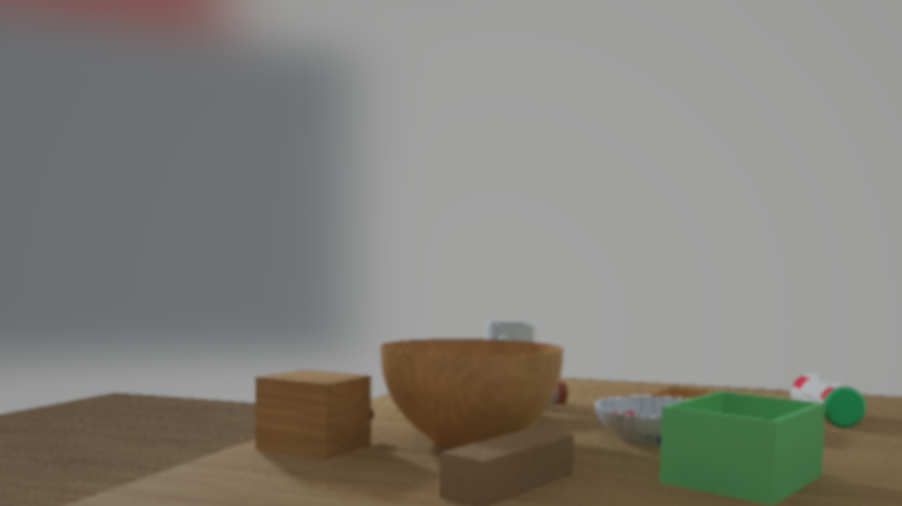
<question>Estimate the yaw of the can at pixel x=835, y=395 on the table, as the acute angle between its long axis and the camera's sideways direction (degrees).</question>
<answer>Roughly 83 degrees</answer>
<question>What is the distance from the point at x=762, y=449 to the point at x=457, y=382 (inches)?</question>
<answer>Roughly 11.2 in</answer>
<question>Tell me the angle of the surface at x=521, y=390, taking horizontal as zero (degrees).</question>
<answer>Roughly 75 degrees</answer>
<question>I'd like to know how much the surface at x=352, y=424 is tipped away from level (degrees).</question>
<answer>Roughly 90 degrees</answer>
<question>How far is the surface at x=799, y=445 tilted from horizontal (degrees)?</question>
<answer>Roughly 90 degrees</answer>
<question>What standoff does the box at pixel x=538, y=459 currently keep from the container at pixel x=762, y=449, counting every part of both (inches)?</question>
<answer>Roughly 3.1 in</answer>
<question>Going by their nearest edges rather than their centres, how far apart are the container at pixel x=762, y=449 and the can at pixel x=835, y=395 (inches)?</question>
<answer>Roughly 9.7 in</answer>
